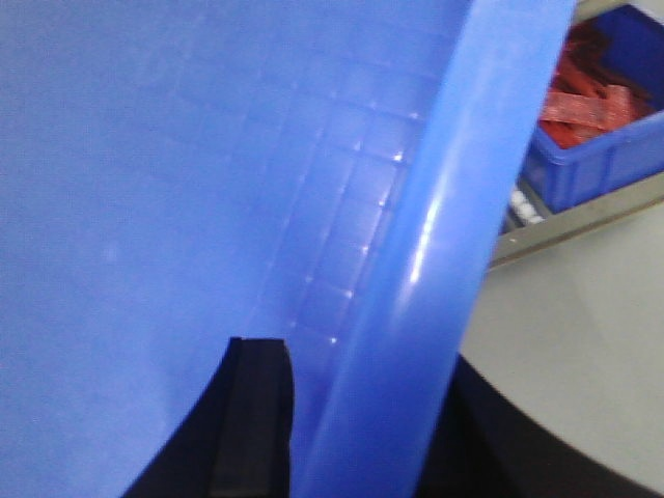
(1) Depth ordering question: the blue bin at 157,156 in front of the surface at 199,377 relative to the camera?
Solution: no
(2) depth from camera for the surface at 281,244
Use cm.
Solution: 23.8 centimeters
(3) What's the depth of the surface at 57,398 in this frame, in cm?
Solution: 24.6 centimeters
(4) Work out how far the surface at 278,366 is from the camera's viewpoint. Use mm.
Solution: 101 millimeters
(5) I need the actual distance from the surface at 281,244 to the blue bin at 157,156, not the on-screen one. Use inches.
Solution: 3.4 inches
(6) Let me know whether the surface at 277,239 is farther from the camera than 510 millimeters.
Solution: no
